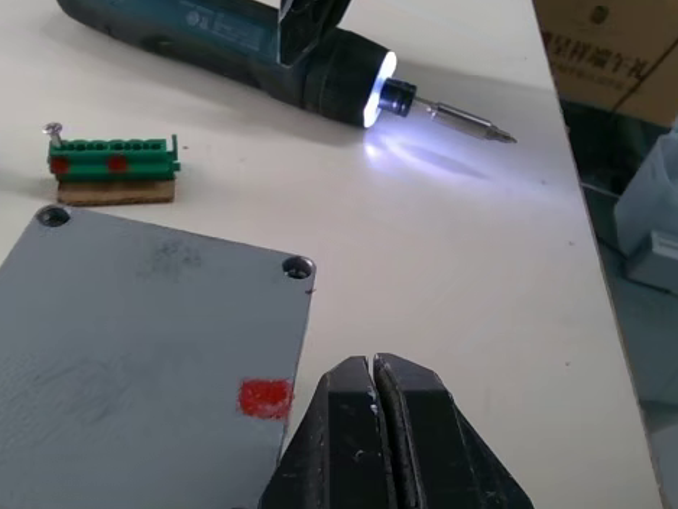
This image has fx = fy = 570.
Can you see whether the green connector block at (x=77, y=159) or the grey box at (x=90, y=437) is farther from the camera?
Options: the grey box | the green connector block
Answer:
the green connector block
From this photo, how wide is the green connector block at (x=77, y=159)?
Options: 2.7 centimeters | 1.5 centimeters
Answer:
1.5 centimeters
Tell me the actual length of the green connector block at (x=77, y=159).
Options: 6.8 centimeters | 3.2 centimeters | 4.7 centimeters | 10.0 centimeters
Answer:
4.7 centimeters
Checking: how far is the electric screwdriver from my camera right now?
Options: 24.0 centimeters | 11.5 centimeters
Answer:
24.0 centimeters
